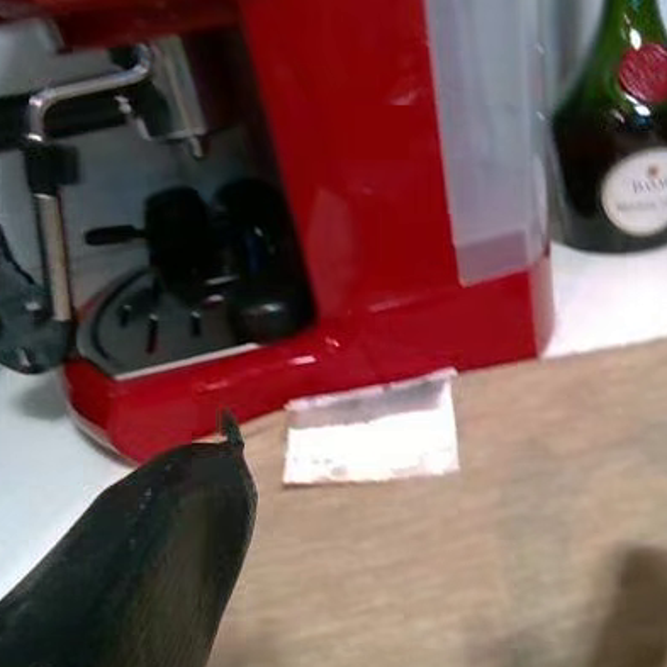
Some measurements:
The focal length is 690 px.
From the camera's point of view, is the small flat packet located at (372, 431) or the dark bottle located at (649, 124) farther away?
The dark bottle is more distant.
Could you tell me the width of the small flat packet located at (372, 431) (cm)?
About 7.4 cm across.
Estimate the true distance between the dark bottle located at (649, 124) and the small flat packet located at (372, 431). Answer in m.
About 0.270 m.
